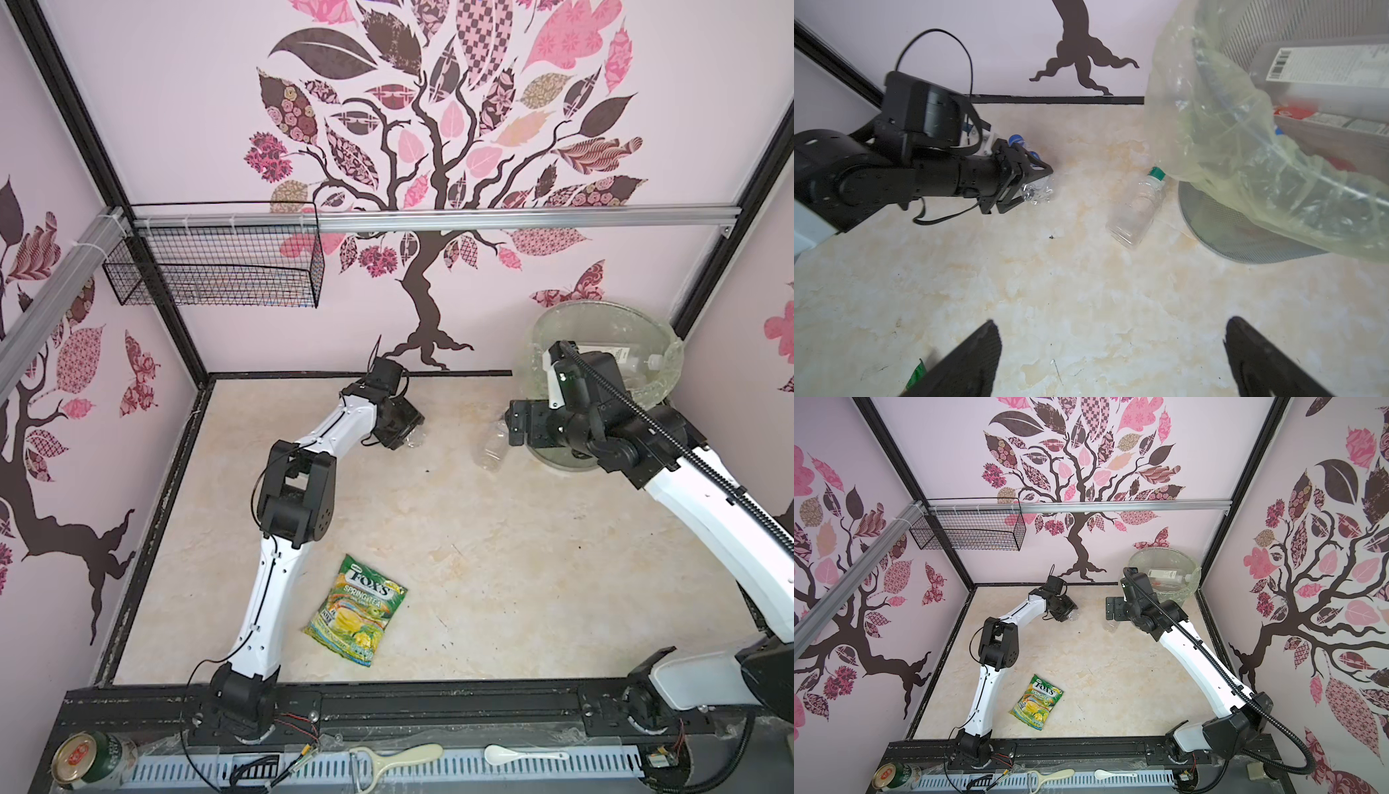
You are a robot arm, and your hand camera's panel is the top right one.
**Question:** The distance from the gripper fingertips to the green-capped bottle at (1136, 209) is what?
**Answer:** approx. 325 millimeters

